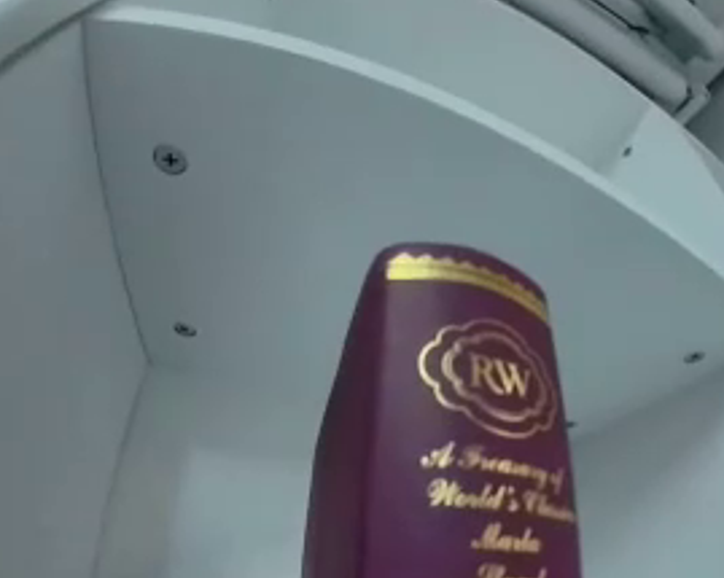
Find the difference in distance from the camera, pixel column 577, row 393 versus pixel column 431, row 119.
Answer:
It's 122 mm deeper.
How far away does pixel column 423, row 356 sit from the point where this was shot?
Answer:
About 71 mm.
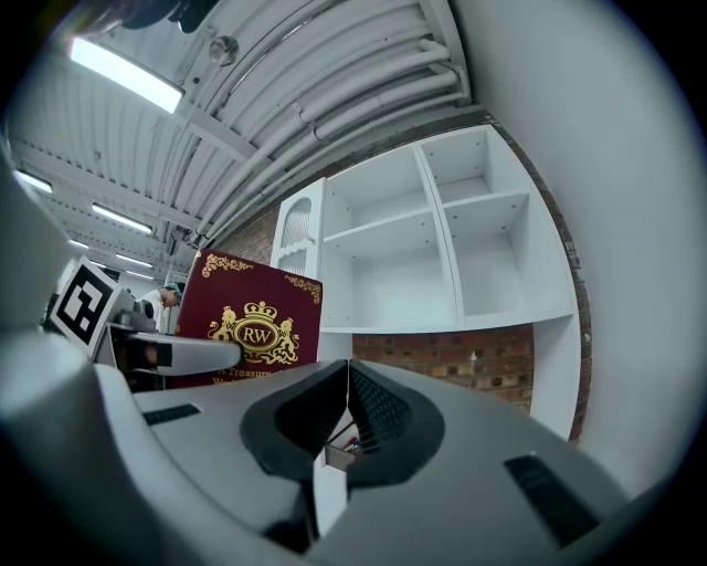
Find the difference in distance from the camera, pixel column 460, row 305 versus pixel column 409, row 395.
Answer:
It's 275 mm deeper.
How far away does pixel column 456, row 253 sit from the point where this was shot?
Answer:
About 574 mm.
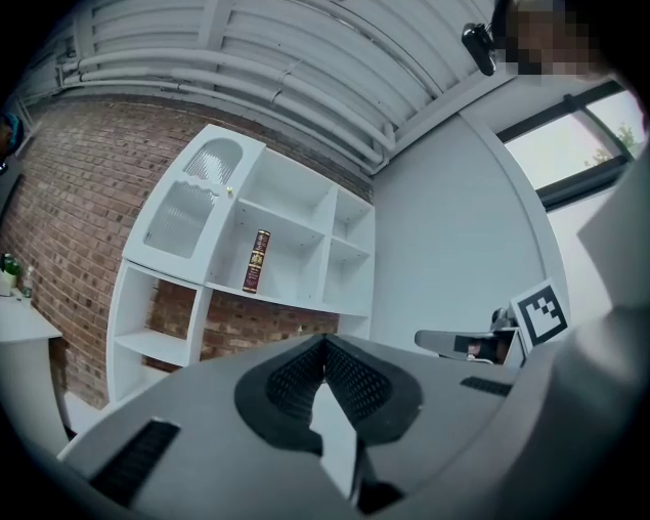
How far away does pixel column 279, row 179 sit from the point where this was shot?
Answer:
About 768 mm.
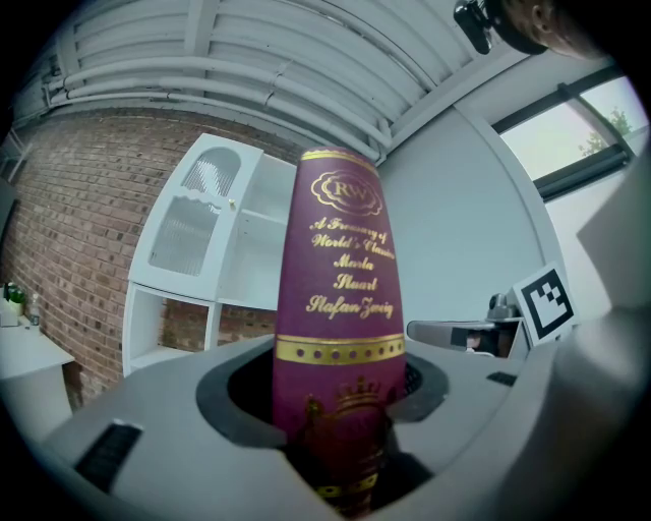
How far away does pixel column 412, row 281 sit from the point where this was shot?
Answer:
About 934 mm.
